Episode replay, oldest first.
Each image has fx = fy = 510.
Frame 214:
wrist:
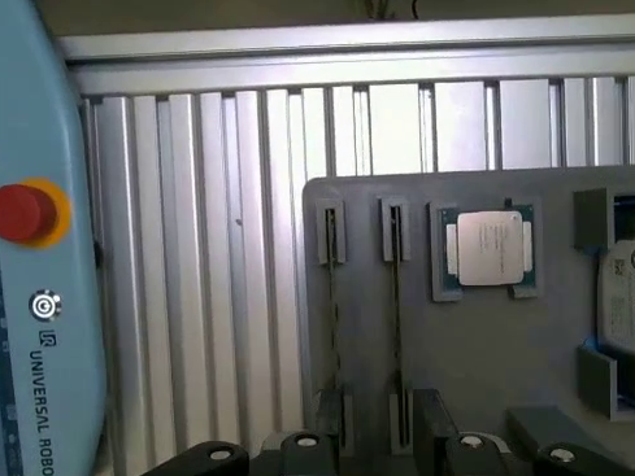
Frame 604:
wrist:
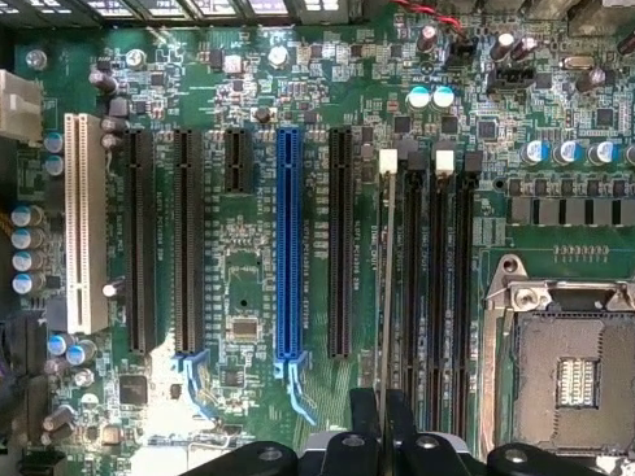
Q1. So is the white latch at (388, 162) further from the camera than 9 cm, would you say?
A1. Yes.

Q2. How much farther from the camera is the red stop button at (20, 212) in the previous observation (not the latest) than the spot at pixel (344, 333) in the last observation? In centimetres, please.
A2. 5 cm.

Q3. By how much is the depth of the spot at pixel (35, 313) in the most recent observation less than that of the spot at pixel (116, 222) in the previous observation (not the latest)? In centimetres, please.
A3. 10 cm.

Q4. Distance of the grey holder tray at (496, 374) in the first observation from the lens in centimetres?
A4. Approximately 30 cm.

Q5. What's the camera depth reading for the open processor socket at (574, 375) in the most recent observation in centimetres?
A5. Approximately 20 cm.

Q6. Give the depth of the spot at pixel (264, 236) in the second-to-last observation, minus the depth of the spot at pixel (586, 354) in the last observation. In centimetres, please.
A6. 12 cm.

